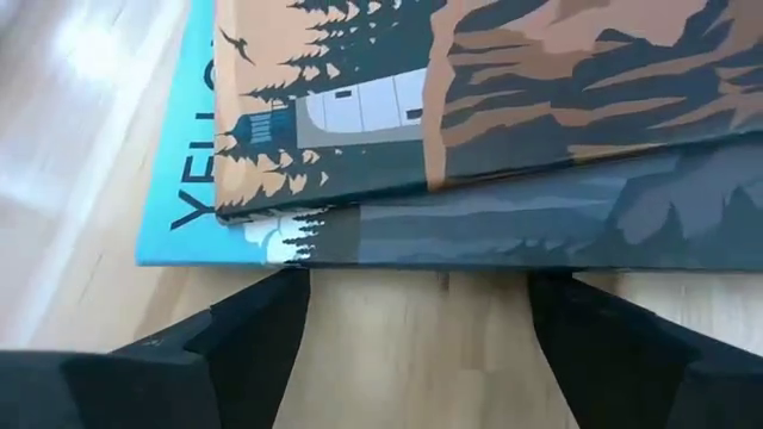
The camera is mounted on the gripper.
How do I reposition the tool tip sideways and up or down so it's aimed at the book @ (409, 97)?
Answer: 0.2 inches to the left and 2.0 inches up.
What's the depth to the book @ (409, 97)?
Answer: Approx. 3.6 inches.
